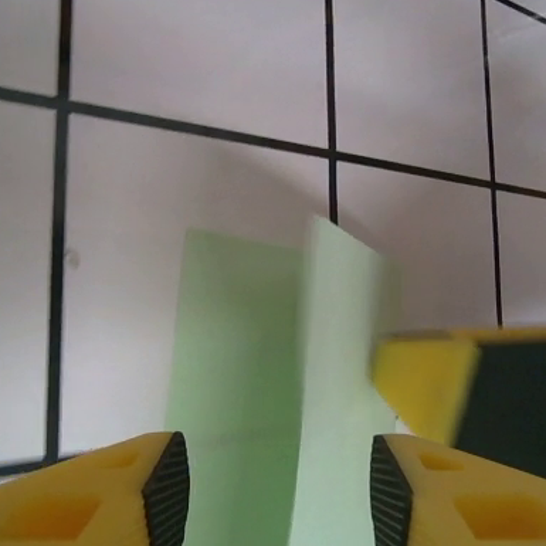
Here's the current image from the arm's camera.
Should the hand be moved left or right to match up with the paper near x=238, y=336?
left
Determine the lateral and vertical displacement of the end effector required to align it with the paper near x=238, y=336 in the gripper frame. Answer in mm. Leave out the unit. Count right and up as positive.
(-13, -34)
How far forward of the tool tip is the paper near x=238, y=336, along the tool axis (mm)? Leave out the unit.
85
